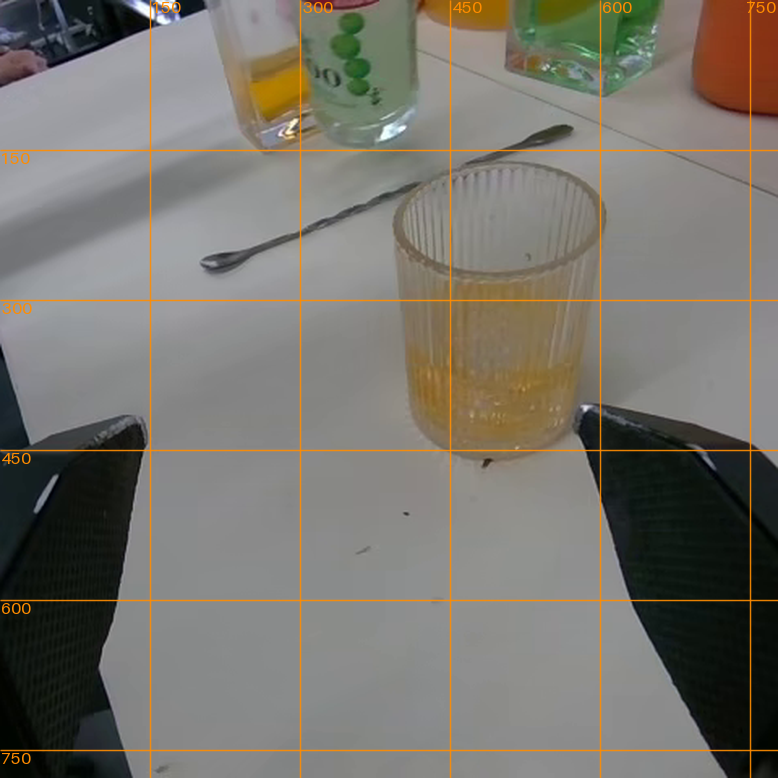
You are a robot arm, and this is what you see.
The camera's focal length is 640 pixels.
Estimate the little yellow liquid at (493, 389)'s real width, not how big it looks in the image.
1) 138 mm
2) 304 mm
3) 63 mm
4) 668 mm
3

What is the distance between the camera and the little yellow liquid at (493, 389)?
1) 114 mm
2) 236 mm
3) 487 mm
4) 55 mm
2

